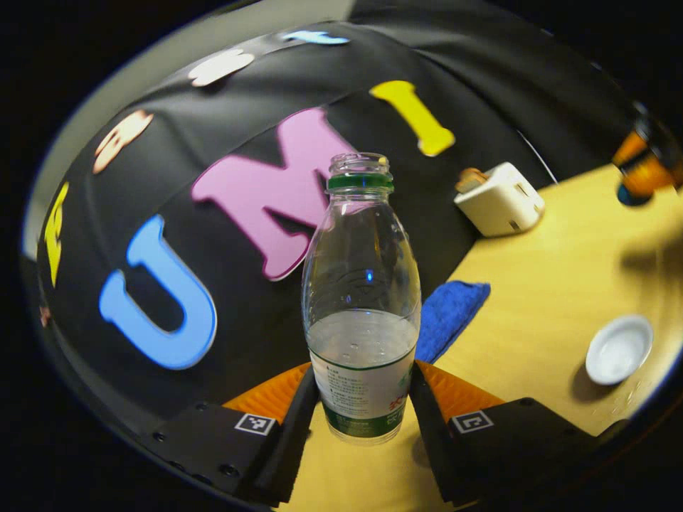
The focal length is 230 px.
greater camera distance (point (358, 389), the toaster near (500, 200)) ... The toaster near (500, 200)
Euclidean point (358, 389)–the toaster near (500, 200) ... 52.0 cm
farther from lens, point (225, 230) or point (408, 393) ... Point (225, 230)
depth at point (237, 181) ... 42.5 cm
